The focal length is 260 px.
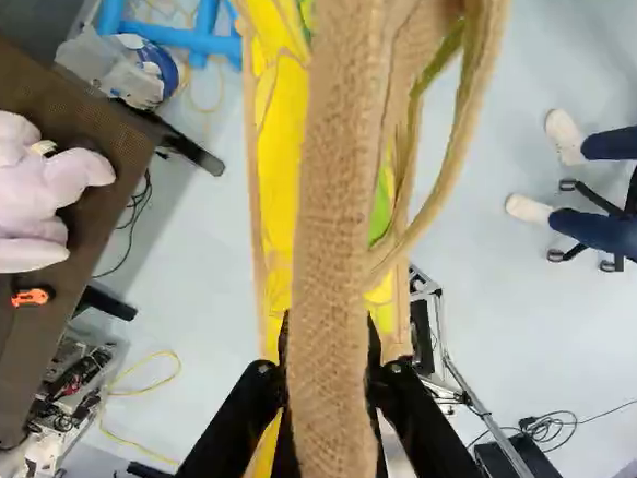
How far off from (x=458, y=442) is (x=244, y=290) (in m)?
1.346

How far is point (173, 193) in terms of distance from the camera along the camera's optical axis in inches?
47.49

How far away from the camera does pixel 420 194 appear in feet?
4.045

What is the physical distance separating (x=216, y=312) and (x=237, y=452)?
4.619ft

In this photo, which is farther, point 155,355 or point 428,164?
point 155,355

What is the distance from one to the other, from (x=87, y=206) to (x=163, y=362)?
1205 mm

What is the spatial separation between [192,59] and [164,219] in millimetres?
672

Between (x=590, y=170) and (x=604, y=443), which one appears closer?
(x=590, y=170)

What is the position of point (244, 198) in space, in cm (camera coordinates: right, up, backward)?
(-34.3, 18.8, -122.5)

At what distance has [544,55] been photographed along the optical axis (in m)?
1.144

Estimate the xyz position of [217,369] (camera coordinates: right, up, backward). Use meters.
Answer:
(-0.580, -0.752, -1.460)

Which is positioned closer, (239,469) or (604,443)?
(239,469)

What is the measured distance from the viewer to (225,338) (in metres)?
1.411

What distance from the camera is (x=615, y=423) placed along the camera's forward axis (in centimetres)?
179.4

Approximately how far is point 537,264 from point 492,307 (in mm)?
338

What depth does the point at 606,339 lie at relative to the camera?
5.156 ft

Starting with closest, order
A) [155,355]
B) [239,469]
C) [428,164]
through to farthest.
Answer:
[239,469], [428,164], [155,355]

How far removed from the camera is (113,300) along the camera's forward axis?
1.311 meters

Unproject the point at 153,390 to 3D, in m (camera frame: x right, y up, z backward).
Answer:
(-0.966, -0.886, -1.473)

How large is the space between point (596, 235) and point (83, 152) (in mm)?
1519

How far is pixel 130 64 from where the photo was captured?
85.7 centimetres

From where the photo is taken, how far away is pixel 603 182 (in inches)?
51.11

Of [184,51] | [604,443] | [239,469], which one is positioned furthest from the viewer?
[604,443]
